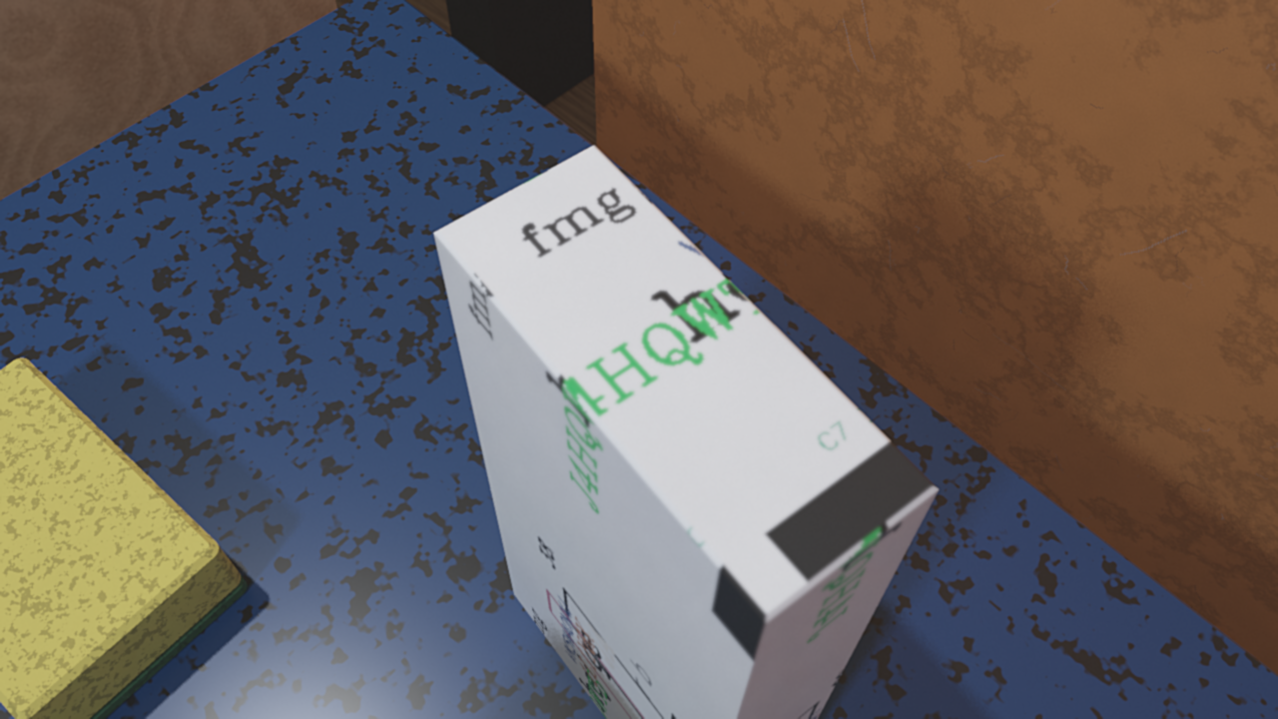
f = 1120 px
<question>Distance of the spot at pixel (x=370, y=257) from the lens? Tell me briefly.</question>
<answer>Around 43.7cm.</answer>
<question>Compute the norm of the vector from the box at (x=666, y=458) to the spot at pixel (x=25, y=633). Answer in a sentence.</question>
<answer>I get 23.4cm.</answer>
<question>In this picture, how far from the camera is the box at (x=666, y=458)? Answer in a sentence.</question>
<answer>I'd estimate 18.3cm.</answer>
